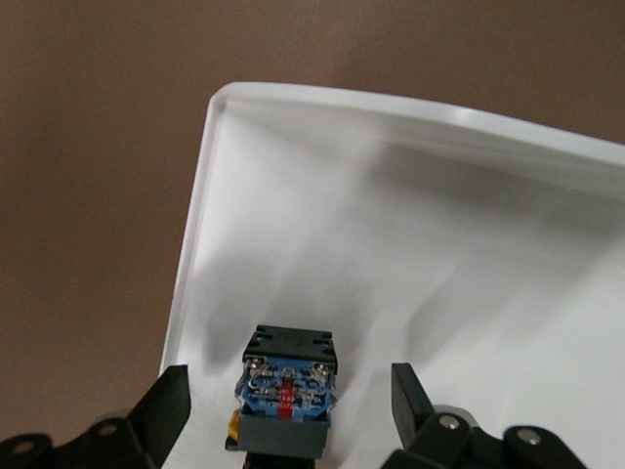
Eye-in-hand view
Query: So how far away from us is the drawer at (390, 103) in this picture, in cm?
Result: ~9.9 cm
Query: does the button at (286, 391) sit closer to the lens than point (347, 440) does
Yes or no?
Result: yes
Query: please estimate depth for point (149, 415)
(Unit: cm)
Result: ~11.7 cm
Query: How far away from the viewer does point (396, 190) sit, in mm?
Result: ~159 mm
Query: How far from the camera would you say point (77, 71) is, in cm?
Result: ~27.1 cm
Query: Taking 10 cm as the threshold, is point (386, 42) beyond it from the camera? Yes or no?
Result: yes
